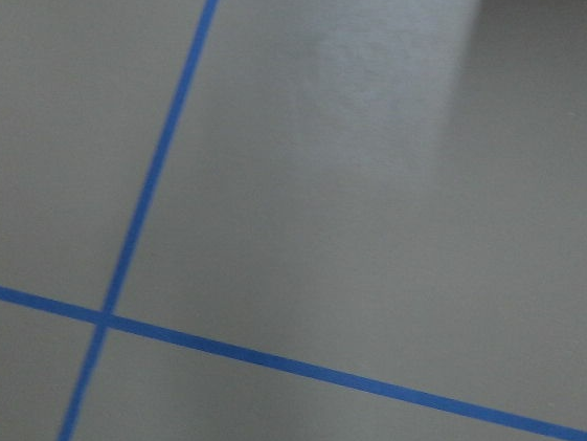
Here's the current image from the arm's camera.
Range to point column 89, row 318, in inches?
approximately 14.9 inches
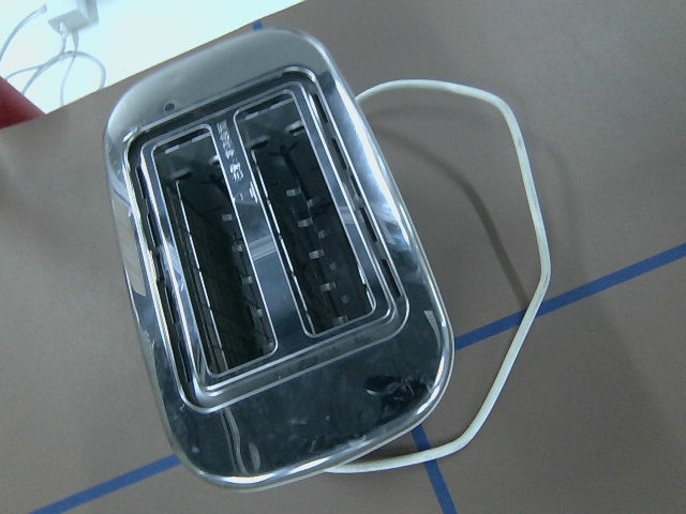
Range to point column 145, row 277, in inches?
approximately 10.8 inches
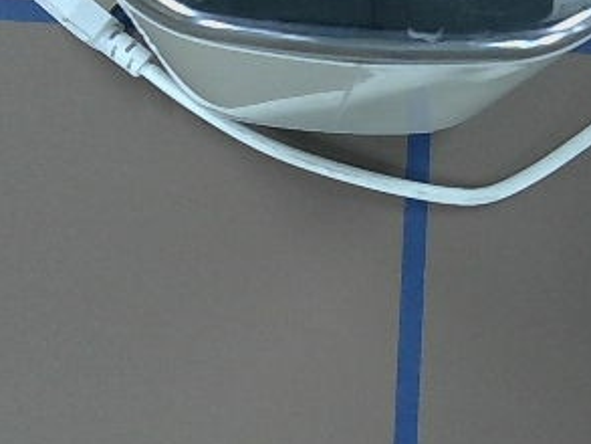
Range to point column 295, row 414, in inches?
approximately 15.8 inches
